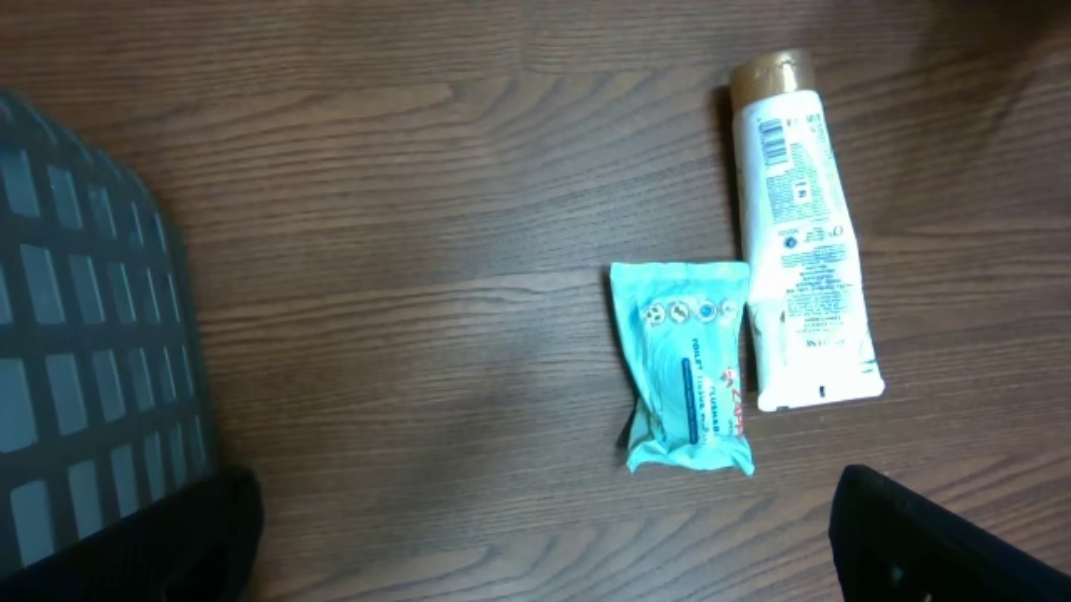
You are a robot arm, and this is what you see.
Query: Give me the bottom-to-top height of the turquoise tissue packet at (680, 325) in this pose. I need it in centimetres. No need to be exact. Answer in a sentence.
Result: It's 3cm tall.
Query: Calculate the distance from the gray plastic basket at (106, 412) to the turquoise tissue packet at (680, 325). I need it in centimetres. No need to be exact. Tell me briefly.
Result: 28cm
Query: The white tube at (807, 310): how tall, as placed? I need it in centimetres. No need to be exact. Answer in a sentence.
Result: It's 5cm tall.
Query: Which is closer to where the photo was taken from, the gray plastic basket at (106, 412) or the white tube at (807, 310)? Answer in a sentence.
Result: It's the gray plastic basket.
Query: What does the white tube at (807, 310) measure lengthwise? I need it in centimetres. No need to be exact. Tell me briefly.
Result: Maybe 21cm.
